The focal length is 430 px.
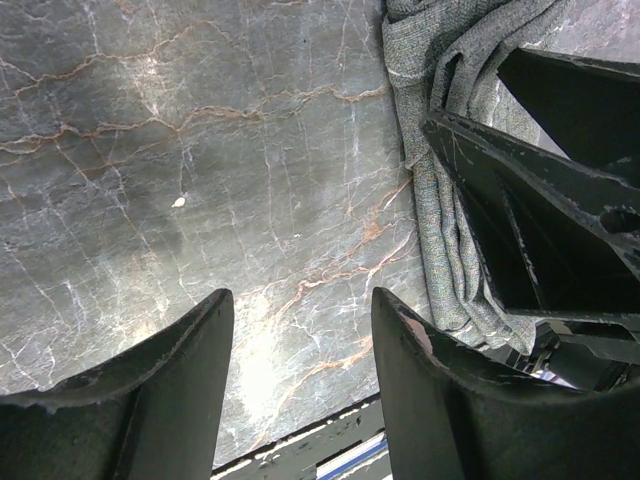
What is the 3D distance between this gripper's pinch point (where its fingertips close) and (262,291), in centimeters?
5.1

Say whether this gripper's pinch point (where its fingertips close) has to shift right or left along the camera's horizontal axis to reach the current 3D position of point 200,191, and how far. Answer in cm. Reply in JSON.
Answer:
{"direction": "left", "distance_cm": 3.6}

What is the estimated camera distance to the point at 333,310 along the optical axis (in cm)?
23.5

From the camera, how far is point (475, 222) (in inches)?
6.49

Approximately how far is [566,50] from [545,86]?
0.412 ft

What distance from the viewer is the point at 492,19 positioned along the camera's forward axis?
0.632 feet

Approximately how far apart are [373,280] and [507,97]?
4.81 inches

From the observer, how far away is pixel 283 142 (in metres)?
0.166

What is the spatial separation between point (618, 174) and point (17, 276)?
21.0 centimetres

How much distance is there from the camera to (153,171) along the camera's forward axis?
0.459 ft

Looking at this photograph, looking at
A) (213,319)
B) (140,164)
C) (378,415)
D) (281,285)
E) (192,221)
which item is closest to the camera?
(213,319)

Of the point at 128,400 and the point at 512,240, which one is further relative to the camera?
the point at 512,240

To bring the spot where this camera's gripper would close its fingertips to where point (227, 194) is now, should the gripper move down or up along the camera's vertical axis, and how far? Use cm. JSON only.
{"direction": "up", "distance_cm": 3.6}

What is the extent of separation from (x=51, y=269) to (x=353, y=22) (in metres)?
0.136

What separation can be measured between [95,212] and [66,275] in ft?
0.077

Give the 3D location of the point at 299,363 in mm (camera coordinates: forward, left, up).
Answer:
(237, 11, -68)

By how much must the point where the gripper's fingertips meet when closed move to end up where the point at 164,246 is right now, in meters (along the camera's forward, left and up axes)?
(0.006, 0.049, 0.017)

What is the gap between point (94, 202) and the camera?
0.435 ft

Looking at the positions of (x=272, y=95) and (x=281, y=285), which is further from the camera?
(x=281, y=285)

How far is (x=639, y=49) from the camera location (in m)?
0.321

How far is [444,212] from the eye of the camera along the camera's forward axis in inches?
9.41

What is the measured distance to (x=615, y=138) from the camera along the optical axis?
15.7cm

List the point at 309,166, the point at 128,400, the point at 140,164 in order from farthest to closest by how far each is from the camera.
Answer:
the point at 309,166
the point at 140,164
the point at 128,400

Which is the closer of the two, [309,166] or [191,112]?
[191,112]

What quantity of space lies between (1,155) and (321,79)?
0.108 metres

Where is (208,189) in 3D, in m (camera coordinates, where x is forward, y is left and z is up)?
(0.156, 0.041, 0.018)

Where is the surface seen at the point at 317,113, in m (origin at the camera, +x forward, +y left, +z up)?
(0.170, 0.001, 0.050)
